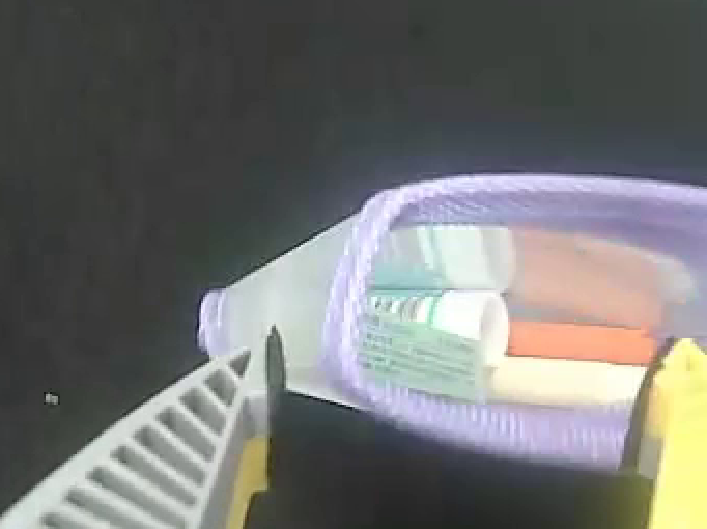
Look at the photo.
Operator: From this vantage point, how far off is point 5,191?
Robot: Approximately 32.4 cm.
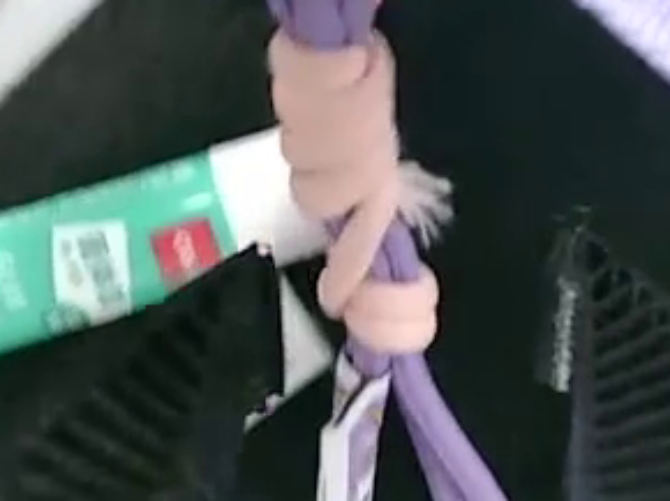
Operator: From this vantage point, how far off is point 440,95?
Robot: Approximately 17.7 cm.
